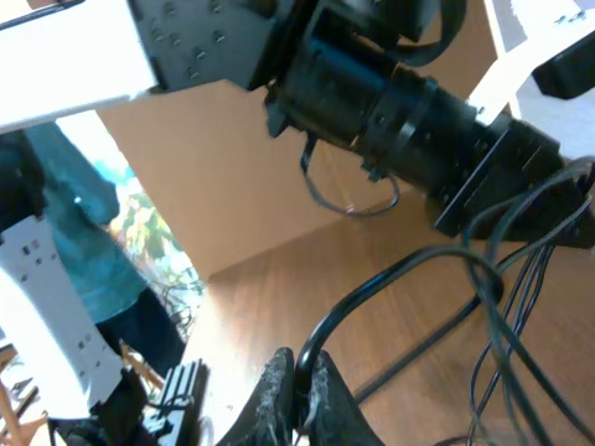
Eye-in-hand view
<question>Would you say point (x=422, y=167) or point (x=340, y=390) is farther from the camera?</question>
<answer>point (x=422, y=167)</answer>
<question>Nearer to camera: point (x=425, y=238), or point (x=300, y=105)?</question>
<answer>point (x=300, y=105)</answer>
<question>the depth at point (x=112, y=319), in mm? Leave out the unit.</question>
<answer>1172</answer>
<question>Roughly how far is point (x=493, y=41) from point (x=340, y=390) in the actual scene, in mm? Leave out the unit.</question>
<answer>932</answer>
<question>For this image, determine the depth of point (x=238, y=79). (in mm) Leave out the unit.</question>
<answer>202</answer>
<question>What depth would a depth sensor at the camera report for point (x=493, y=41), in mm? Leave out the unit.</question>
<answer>812</answer>
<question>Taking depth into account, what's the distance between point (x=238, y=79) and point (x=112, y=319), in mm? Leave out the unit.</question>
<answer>1148</answer>
